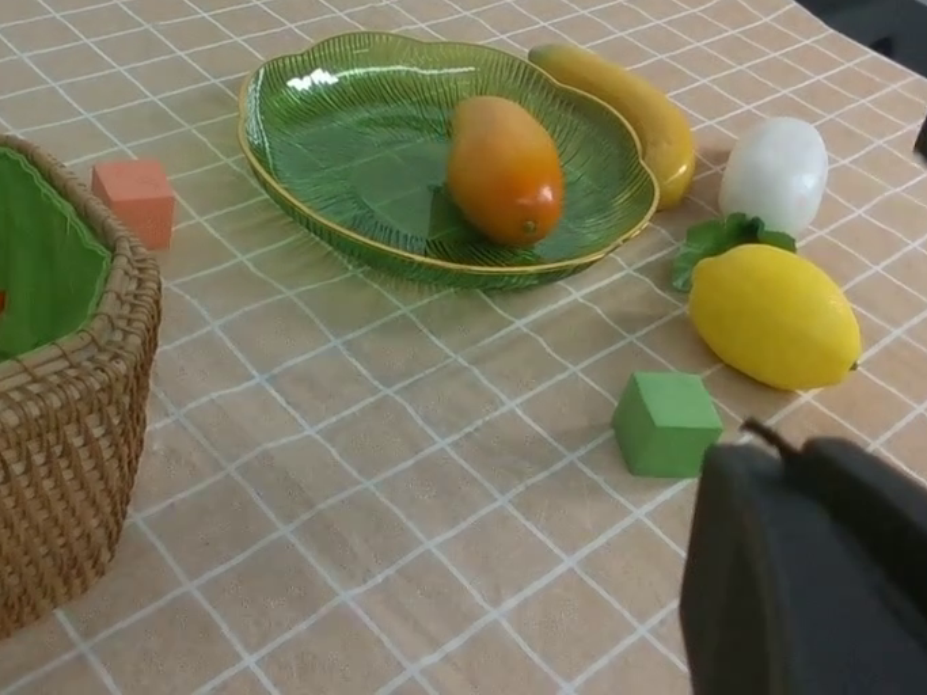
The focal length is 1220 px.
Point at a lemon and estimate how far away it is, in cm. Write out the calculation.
Position in the image: (768, 310)
Edge pixels: (746, 375), (804, 259)
Apparent size = √((804 - 746)² + (375 - 259)²) = 130 px
Actual size ≈ 6.9 cm
Depth = focal length × actual size / apparent size = 1220 × 6.9 / 130 = 64.8 cm
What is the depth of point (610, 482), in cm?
60.3
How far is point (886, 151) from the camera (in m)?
0.942
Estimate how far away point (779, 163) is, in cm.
74.9
